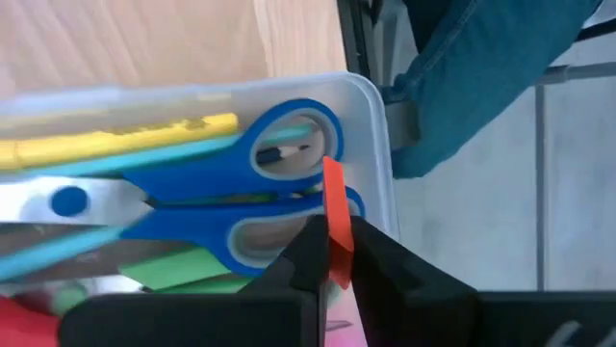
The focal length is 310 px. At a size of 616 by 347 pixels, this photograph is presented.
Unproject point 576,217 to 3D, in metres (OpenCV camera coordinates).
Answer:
(1.557, 0.239, 1.807)

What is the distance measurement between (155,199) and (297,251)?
0.228ft

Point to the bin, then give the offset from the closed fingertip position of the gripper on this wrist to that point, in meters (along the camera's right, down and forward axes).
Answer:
(371, 135), offset (0.017, -0.037, 0.031)

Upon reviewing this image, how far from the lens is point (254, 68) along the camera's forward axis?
0.145 meters

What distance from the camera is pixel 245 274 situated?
128 millimetres

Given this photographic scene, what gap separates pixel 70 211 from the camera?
0.103 m

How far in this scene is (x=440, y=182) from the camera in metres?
1.283

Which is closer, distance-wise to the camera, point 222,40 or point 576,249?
point 222,40

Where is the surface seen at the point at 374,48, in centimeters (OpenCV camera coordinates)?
(3.6, -7.1, 17.3)

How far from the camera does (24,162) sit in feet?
0.341

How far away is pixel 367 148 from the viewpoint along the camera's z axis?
142mm

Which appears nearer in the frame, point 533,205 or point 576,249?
point 533,205

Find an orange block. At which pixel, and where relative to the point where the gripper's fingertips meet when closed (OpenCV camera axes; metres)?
(333, 220), offset (-0.003, -0.005, -0.011)

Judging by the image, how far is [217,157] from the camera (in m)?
0.122

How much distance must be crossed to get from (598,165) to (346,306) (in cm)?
238.1

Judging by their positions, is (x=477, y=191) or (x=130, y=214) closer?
(x=130, y=214)

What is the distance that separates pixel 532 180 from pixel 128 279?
6.185ft

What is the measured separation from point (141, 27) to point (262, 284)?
0.117 m

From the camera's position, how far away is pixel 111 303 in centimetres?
3.5
